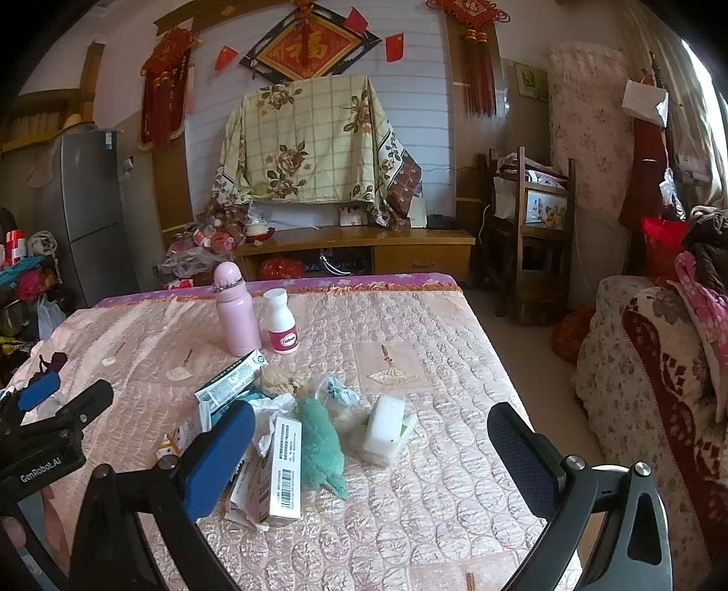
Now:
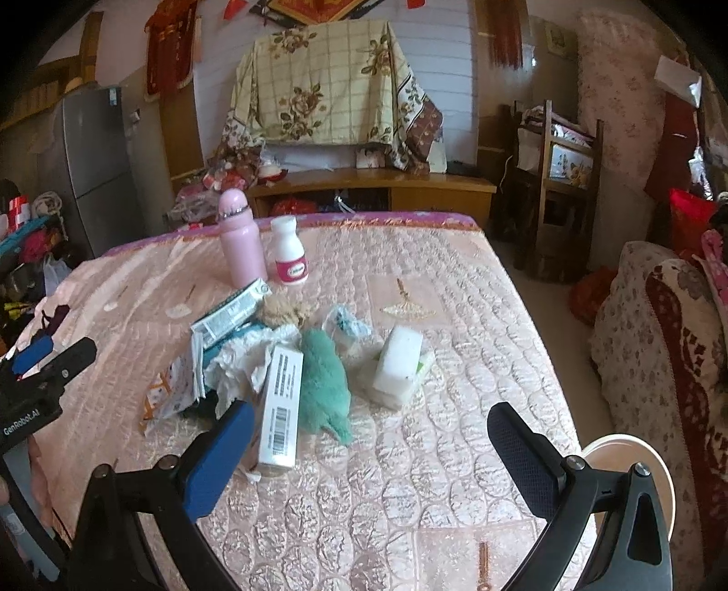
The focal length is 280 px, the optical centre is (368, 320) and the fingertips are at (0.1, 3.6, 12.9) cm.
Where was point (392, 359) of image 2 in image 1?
[379, 425]
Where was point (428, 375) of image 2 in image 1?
[412, 434]
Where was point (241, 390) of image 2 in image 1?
[248, 454]
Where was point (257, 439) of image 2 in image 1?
[267, 496]
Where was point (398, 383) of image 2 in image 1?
[385, 445]
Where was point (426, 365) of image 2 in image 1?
[409, 427]
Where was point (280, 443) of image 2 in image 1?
[287, 499]
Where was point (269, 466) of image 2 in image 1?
[276, 518]
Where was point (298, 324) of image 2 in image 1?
[293, 392]
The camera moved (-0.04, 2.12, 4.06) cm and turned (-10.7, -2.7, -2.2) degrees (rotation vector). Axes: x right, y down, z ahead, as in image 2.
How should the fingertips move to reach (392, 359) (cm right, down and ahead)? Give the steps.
Same point in image 1: (379, 425)
Lens distortion: too large to triangulate
Estimated depth ~ 23.4 cm
Right of the camera = (x - centre x) * depth / focal length = (392 - 368) * 23.4 / 280 = 2.0 cm
Down from the camera = (y - centre y) * depth / focal length = (359 - 320) * 23.4 / 280 = 3.3 cm
From the fingertips = (right, down, depth) - fingertips = (2.0, 3.3, 23.4) - (0.1, 3.6, 12.9) = (1.9, -0.3, 10.5) cm
Would the fingertips close on that exact spot? no
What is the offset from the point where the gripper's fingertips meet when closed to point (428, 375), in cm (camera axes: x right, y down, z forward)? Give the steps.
Same point in image 1: (412, 434)
Lens distortion: small
With the camera's turn undone = (412, 434) rotated by (10.7, 2.7, 2.2) degrees = (420, 379)
Parallax in x = 420 - 428 = -8 px, too small to triangulate
Estimated depth ~ 29.6 cm
Right of the camera ~ 6.5 cm
Down from the camera ~ 6.0 cm
From the fingertips = (right, down, depth) - fingertips = (6.5, 6.0, 29.6) - (0.1, 3.6, 12.9) = (6.4, 2.4, 16.7) cm
Would the fingertips close on that exact spot? no
